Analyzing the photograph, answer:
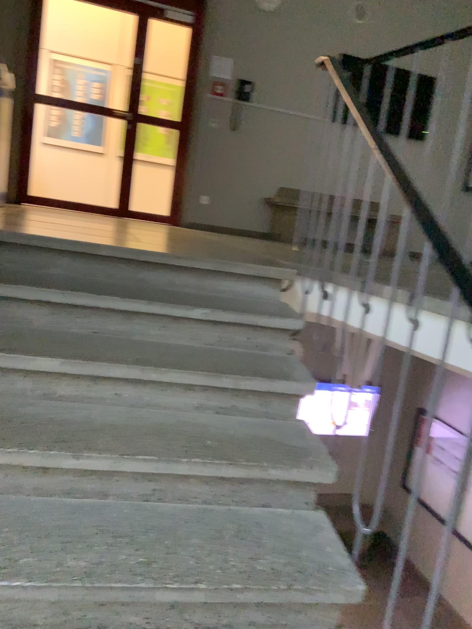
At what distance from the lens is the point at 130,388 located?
1744 millimetres

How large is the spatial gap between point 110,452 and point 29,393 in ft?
1.31

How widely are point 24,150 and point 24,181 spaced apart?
0.25 metres

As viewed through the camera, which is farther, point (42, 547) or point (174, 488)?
point (174, 488)

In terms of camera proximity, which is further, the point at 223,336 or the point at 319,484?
the point at 223,336

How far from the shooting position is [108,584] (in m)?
1.21

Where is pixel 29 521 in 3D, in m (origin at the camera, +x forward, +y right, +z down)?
(1.35, -0.53, 0.55)

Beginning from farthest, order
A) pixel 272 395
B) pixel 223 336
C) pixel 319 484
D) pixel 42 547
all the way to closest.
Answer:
1. pixel 223 336
2. pixel 272 395
3. pixel 319 484
4. pixel 42 547

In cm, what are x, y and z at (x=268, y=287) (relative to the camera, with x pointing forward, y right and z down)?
(233, 15, -9)

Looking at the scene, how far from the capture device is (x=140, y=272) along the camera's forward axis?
224 cm

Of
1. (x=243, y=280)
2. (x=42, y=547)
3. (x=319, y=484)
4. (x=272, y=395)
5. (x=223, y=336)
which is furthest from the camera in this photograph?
(x=243, y=280)

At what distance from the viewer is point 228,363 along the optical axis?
1888mm

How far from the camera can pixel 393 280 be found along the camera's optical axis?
1.80 metres

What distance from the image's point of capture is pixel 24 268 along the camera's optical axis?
2.12 metres

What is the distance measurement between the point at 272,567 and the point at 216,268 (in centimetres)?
133

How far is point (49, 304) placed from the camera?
6.51 ft

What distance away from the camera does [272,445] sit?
1.66 metres

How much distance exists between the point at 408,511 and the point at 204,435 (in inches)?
27.6

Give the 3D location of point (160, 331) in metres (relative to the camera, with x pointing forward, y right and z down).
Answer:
(2.01, -0.29, 0.09)

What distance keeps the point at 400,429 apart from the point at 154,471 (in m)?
0.69

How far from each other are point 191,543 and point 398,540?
514mm

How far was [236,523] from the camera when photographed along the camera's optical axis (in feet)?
4.83

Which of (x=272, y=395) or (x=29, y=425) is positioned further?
(x=272, y=395)
